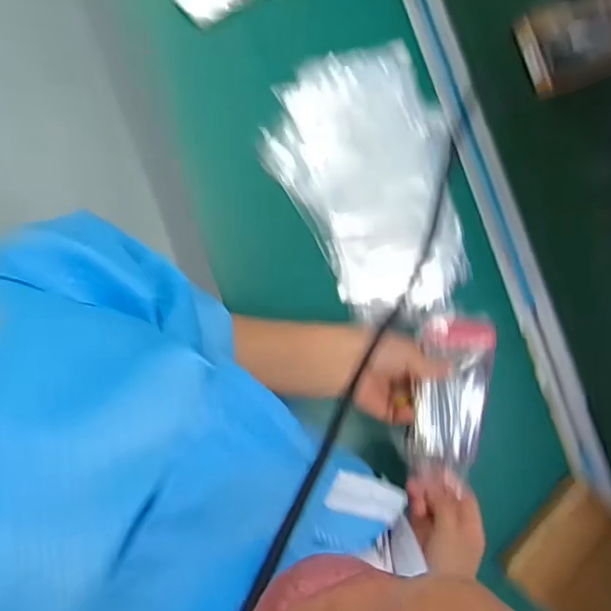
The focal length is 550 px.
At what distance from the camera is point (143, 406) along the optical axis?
0.573 feet

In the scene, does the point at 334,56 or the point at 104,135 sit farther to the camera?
the point at 104,135

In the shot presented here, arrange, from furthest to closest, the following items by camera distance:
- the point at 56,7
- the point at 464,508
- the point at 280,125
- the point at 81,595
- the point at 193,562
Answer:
the point at 56,7, the point at 280,125, the point at 464,508, the point at 193,562, the point at 81,595

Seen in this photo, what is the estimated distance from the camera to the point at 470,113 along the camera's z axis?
650mm

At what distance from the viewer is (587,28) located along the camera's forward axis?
0.662m

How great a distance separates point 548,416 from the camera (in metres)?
0.630

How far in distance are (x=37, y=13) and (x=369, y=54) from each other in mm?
1389

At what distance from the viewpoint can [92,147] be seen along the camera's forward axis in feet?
5.679

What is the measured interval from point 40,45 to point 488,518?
173.5cm

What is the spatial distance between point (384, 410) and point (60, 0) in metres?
1.609

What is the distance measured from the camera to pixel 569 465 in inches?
24.64

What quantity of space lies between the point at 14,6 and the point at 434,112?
148.5 centimetres

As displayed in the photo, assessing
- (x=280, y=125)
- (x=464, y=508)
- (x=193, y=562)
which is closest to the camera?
(x=193, y=562)

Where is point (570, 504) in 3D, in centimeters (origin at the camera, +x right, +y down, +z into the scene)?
(29.7, 22.5, 60.7)

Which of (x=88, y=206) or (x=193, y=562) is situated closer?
(x=193, y=562)

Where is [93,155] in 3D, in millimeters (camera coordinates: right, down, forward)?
(-660, -458, 1725)

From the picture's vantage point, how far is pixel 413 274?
0.612 meters

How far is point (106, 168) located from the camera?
1.713 meters

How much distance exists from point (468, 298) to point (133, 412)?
50.8 cm

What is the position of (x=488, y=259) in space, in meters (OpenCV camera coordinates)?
(0.208, -0.050, 0.637)

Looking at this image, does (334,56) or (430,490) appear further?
(334,56)

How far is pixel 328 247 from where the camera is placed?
0.598 metres

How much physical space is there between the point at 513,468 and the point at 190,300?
43.9cm
